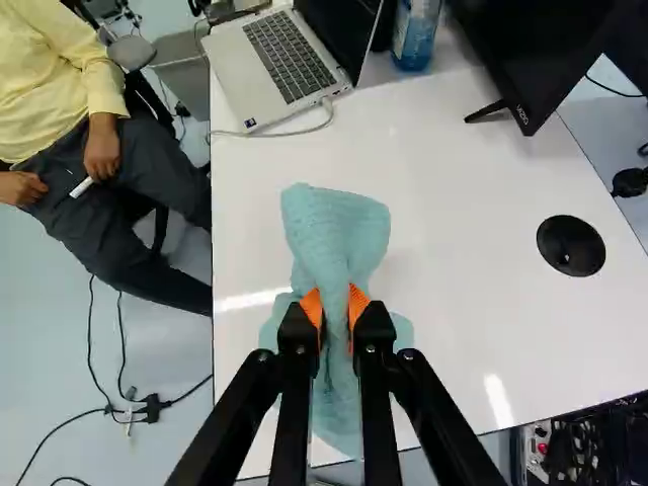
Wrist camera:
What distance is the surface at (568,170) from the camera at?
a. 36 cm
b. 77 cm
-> a
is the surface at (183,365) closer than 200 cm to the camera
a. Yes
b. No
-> a
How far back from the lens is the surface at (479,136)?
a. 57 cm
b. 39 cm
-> b
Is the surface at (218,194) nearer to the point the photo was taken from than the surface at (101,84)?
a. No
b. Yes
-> b
